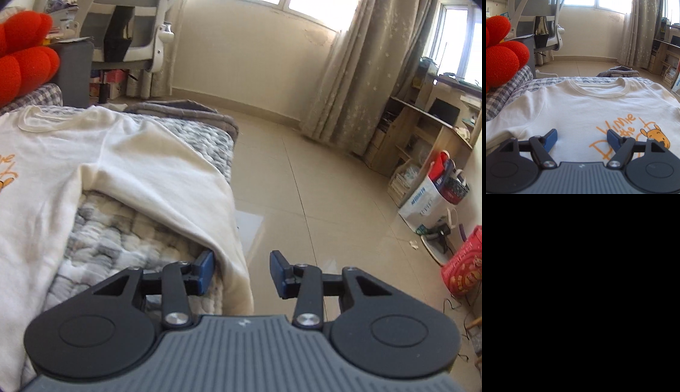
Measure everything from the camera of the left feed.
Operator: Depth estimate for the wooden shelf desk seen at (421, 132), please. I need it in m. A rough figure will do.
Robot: I'd say 1.43 m.
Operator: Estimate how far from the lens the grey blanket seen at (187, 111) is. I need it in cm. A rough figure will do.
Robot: It's about 42 cm away.
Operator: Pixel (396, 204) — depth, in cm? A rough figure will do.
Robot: Around 136 cm.
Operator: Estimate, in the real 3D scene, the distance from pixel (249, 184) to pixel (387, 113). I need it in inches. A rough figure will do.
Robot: It's about 63 in.
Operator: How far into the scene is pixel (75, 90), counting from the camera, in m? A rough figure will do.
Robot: Depth: 0.54 m.
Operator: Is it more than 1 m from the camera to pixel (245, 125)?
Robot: yes
